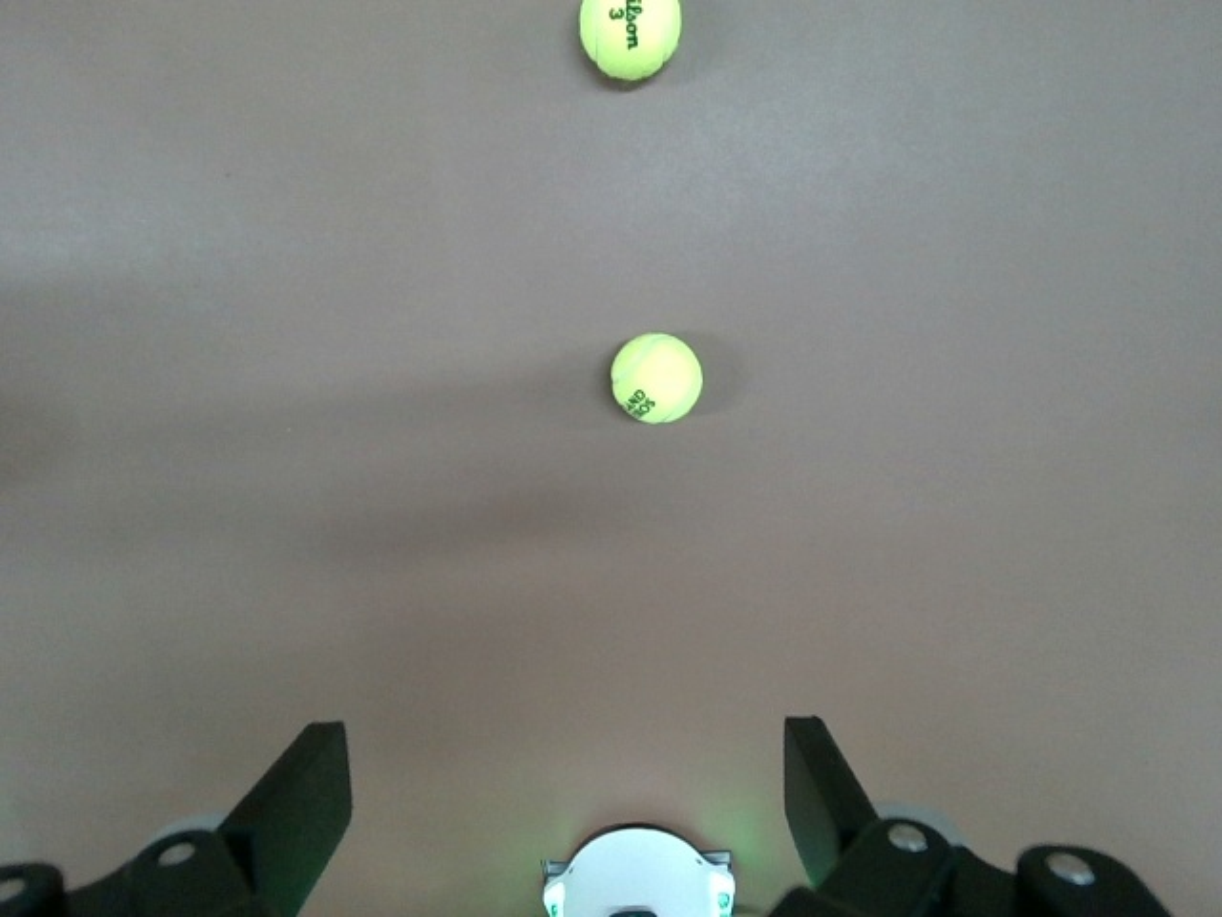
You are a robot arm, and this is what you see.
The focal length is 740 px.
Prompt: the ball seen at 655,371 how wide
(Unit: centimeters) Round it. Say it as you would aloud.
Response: Seven centimetres

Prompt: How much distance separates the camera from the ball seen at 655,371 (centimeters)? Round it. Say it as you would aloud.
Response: Fifty-three centimetres

